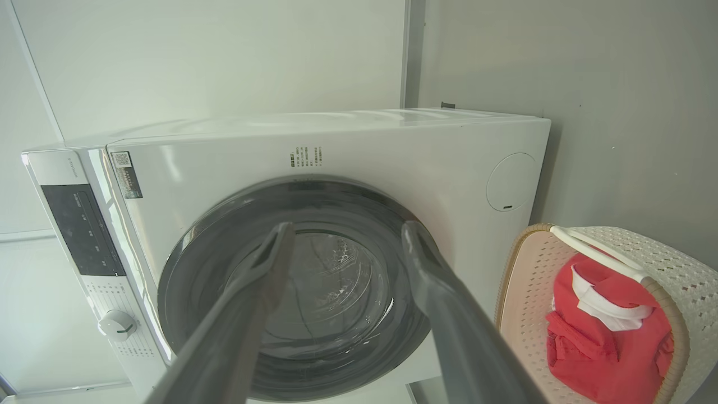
Q: Which of these is closer to the viewer: the spot at pixel (188, 73) or the spot at pixel (619, 128)? Reply in plain English.
A: The spot at pixel (619, 128), it seems.
Q: Estimate depth: the spot at pixel (212, 90). Reply in plain English.
A: I'd estimate 0.815 meters.
Q: Can you tell how far the spot at pixel (205, 217) is from the camera? Reply in plain English.
A: Roughly 0.381 meters.
Q: Need to know if the spot at pixel (201, 102) is further from the camera than the spot at pixel (509, 148).
A: Yep.
Q: The spot at pixel (515, 74) is how far from the camera? Reply in plain English.
A: The spot at pixel (515, 74) sits about 0.555 meters away.
Q: Estimate how far the spot at pixel (509, 148) lies from the spot at pixel (515, 74) in the physical scene. Reply in plain English.
A: About 0.222 meters, straight-line.
